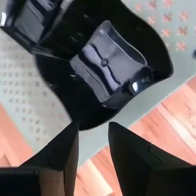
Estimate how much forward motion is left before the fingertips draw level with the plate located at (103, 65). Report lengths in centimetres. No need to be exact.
6 centimetres

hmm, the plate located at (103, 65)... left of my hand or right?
right

